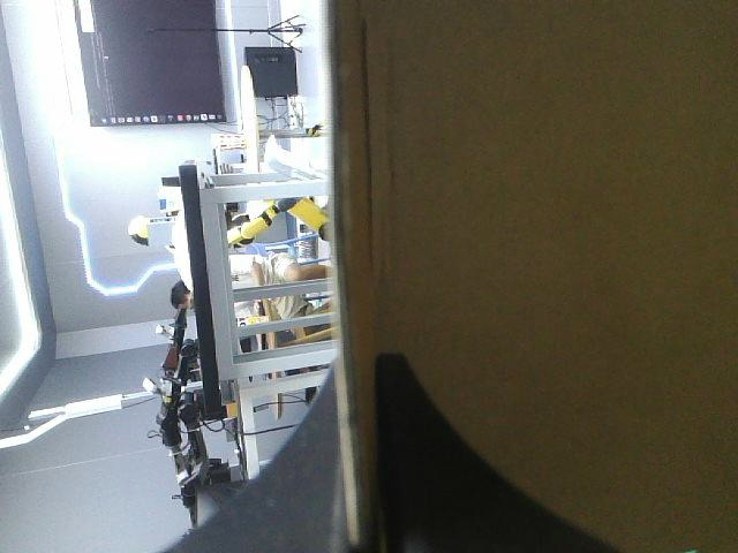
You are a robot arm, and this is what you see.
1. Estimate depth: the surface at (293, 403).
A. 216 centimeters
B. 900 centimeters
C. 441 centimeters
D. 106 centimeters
C
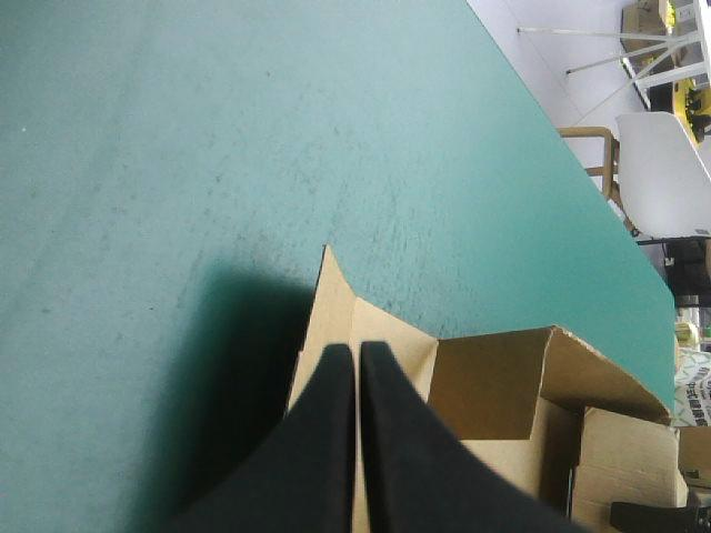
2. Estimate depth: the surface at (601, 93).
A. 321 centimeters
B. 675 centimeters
A
